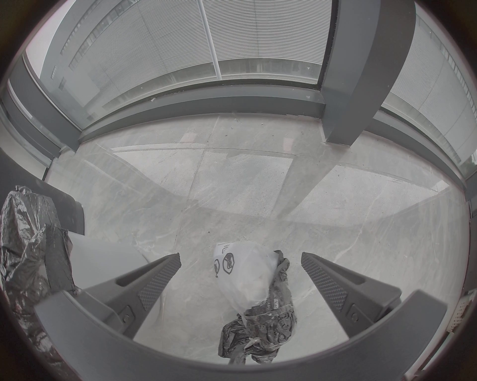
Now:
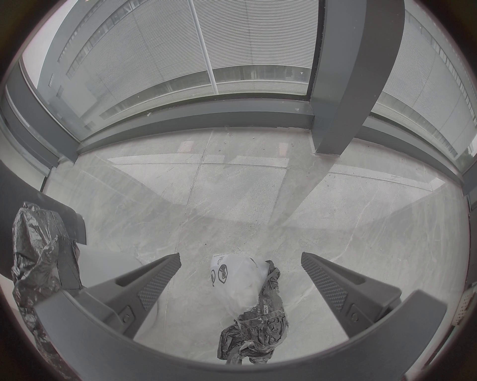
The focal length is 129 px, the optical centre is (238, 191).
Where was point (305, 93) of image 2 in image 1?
[316, 82]
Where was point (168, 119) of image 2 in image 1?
[172, 103]
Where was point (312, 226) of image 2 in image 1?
[322, 216]
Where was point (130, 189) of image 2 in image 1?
[131, 175]
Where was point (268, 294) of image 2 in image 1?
[278, 286]
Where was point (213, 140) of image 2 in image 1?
[219, 125]
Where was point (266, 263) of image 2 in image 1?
[274, 253]
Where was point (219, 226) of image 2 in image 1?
[224, 213]
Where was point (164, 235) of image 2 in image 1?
[165, 221]
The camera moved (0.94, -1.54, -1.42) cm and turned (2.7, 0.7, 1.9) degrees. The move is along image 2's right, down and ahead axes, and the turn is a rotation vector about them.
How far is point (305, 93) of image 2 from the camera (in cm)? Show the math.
In image 1: (316, 82)
Lens distortion: too large to triangulate
Depth by eye: about 26.8 cm
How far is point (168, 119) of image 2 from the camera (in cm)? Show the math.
In image 1: (172, 103)
Lens distortion: too large to triangulate
Depth by eye: about 32.4 cm
